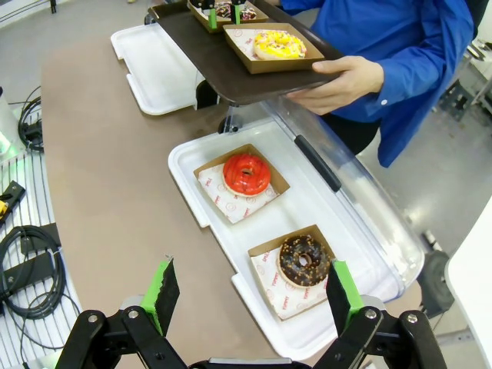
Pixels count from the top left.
teleop here, will the red donut at (247, 173) fit between the pads at 0.06 m open? True or false?
False
What distance is the chocolate donut at (303, 257) from the camera at? Reply in plain English.
I'd say 0.465 m.
How distant is the yellow donut at (274, 45) from the brown cardboard box at (255, 67)? Reply in plain English.
I get 0.062 m.
depth from camera for the red donut at (247, 173)
Reply in plain English.
That's 0.526 m.
Looking at this photo, what's the depth of the yellow donut at (274, 45)? Reply in plain English.
I'd say 0.417 m.
